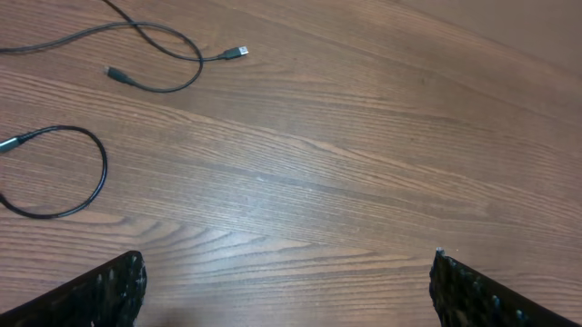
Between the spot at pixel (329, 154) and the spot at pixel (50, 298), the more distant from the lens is the spot at pixel (329, 154).
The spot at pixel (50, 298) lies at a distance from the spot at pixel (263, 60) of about 48.1 centimetres.
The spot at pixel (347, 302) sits 42.7 centimetres from the camera.
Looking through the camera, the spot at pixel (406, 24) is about 63.6 centimetres away.
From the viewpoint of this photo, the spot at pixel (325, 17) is 57.0 centimetres away.
